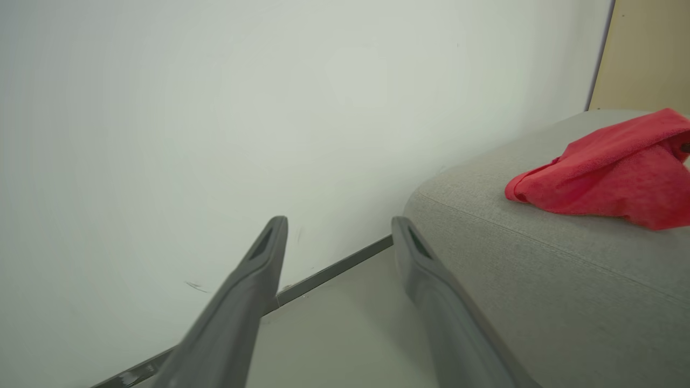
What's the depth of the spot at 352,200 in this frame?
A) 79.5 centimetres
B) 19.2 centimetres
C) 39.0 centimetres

A

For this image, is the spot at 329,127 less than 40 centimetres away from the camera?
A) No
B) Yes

A

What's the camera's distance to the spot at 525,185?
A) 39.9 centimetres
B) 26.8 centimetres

A

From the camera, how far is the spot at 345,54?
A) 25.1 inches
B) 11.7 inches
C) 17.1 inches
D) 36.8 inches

A

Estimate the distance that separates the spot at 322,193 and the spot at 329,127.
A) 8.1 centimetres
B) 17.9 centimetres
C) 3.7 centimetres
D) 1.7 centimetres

B

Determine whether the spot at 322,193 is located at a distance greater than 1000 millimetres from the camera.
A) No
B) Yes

A

